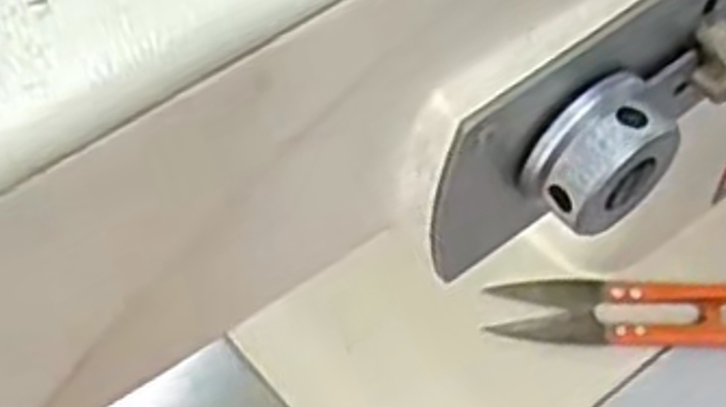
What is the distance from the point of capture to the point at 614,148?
0.284 m

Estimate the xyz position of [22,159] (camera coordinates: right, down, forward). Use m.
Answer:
(-0.054, -0.007, 0.198)

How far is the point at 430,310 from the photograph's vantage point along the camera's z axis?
0.431 meters

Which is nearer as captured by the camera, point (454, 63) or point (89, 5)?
point (89, 5)

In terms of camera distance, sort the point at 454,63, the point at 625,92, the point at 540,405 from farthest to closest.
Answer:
1. the point at 540,405
2. the point at 625,92
3. the point at 454,63

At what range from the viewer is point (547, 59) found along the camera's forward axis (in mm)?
277

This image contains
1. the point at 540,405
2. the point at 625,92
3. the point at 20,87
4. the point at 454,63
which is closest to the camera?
the point at 20,87

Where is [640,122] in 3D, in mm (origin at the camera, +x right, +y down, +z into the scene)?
(63, -18, 288)

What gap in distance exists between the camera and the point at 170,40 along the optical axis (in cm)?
20.5

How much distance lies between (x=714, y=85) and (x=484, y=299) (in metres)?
0.138

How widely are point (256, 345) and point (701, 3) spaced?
0.190 meters

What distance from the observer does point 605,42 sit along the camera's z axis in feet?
0.959

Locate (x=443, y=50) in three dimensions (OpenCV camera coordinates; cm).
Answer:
(1.6, -3.1, 25.9)

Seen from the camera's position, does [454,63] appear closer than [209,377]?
Yes

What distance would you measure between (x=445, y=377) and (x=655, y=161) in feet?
0.482

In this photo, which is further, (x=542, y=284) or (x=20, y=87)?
(x=542, y=284)

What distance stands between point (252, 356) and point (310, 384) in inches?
0.86

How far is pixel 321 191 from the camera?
0.890 feet

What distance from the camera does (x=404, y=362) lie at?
423 millimetres

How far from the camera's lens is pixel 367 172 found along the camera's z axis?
0.912ft

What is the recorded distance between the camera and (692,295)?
430 millimetres
